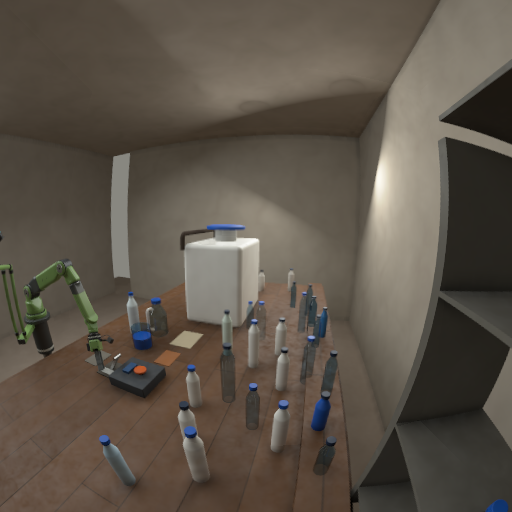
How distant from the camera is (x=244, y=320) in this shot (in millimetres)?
1551

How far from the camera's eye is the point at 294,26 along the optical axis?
96.7cm

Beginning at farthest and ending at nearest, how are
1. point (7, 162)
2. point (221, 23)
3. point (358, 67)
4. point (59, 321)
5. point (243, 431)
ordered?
point (59, 321), point (7, 162), point (358, 67), point (221, 23), point (243, 431)

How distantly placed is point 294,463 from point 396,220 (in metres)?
1.765

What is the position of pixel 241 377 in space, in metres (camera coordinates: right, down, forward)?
(-0.064, 0.536, 0.976)

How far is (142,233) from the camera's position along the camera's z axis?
3792 mm

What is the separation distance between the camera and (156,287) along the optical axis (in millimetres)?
3888

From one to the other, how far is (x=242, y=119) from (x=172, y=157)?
58.04 inches

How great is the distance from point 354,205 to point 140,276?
363.9cm

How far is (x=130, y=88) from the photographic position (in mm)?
1601

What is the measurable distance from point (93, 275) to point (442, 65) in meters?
5.002

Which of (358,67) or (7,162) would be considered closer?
(358,67)

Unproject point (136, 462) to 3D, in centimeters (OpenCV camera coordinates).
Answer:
(-35.3, 61.1, 46.8)

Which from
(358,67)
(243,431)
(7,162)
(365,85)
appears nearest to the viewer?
(243,431)

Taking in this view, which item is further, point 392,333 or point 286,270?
point 286,270

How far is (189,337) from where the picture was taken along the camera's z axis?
131.1cm

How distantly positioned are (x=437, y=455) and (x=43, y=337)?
1583 millimetres

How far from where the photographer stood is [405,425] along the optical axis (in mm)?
301

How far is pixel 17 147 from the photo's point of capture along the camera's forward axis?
1838 millimetres

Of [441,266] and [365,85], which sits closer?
[441,266]

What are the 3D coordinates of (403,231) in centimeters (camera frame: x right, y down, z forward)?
(107.3, -17.8, 153.2)

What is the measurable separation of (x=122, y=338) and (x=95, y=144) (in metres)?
3.320

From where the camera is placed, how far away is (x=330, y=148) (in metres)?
2.992
